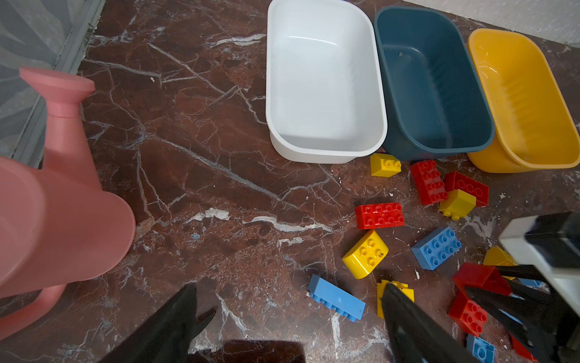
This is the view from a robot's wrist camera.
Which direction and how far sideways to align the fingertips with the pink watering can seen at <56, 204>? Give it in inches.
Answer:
left: 7.0in
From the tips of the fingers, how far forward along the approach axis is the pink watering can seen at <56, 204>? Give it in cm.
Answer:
7.3cm
